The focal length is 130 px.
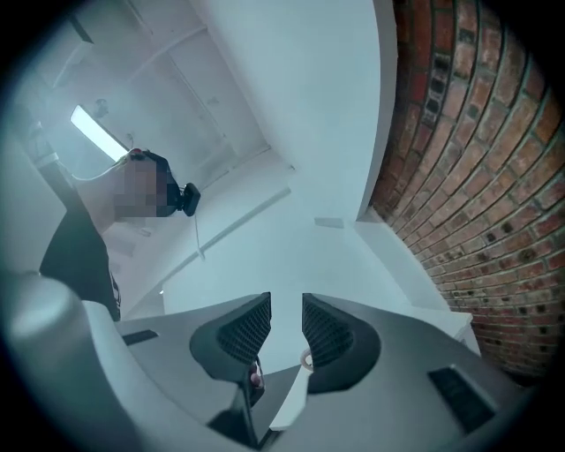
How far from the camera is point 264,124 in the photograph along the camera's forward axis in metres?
1.32

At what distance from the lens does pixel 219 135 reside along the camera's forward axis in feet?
4.89

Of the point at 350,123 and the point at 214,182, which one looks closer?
the point at 350,123

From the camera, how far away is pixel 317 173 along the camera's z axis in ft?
3.22

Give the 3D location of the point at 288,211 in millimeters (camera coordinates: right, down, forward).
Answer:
(21, -143, 1270)

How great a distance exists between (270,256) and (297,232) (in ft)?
1.02

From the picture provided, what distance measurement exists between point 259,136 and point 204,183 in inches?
42.73

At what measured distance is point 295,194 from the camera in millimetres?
1271

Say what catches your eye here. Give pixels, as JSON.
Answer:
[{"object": "ceiling light strip", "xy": [98, 133]}]

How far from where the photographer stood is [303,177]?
1201 millimetres

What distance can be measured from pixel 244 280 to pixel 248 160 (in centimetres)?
157.3

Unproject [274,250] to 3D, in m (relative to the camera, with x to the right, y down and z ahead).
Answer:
(-0.103, 0.206, 1.140)

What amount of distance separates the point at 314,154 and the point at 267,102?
0.65 meters

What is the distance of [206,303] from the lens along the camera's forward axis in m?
1.11

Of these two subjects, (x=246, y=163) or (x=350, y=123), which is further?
(x=246, y=163)

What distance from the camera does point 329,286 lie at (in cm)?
88.4

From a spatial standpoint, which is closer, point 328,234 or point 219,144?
point 328,234

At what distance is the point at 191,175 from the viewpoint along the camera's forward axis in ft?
5.52
